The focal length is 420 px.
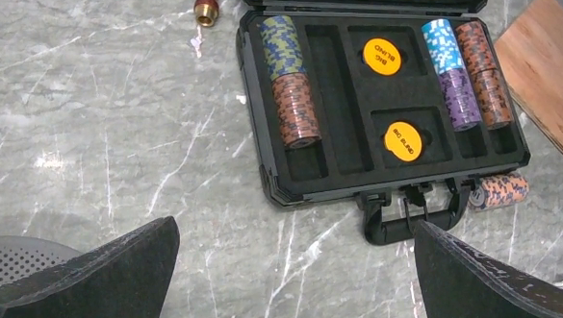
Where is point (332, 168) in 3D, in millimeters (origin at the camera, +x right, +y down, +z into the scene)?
(52, 10, 415)

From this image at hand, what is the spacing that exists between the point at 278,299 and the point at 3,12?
0.39 meters

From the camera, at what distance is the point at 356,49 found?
48.9 cm

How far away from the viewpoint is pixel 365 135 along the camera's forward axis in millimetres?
439

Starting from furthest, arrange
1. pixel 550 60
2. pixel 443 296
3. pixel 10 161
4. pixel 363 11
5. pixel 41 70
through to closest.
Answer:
pixel 550 60
pixel 363 11
pixel 41 70
pixel 10 161
pixel 443 296

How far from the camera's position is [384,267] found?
0.45m

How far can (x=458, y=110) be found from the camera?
0.47 m

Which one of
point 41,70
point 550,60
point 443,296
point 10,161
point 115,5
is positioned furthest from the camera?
point 550,60

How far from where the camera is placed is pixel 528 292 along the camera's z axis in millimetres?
79

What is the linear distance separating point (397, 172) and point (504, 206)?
0.18m

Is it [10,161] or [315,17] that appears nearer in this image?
[10,161]

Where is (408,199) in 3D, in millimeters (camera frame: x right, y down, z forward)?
(143, 45, 455)

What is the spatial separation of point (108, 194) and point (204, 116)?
0.408 feet

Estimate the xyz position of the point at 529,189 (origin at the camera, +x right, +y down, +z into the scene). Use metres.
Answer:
(0.342, 0.042, 0.545)

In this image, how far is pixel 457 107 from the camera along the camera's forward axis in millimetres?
469

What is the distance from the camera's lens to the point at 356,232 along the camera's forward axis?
457 millimetres

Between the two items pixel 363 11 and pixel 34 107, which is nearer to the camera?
pixel 34 107

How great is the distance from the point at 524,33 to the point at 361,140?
0.38m

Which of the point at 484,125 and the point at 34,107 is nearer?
the point at 34,107

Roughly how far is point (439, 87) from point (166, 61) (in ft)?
1.02

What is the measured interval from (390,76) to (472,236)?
0.22 metres

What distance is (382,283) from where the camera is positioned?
446 mm

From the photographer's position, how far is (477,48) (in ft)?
1.66
